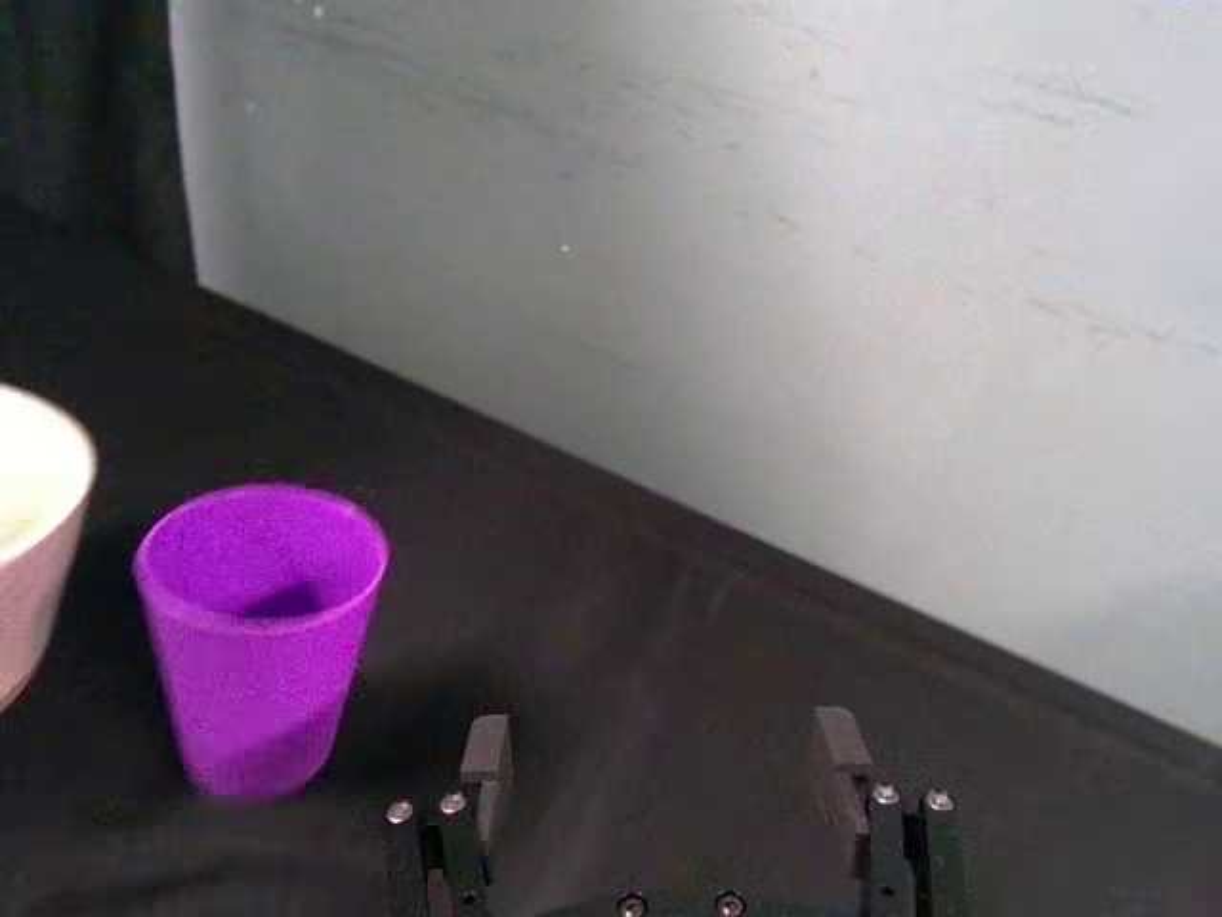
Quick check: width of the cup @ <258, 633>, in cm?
Somewhere near 5.8 cm.

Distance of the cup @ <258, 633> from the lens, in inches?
I'd say 7.3 in.

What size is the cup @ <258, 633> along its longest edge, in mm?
It's 96 mm long.

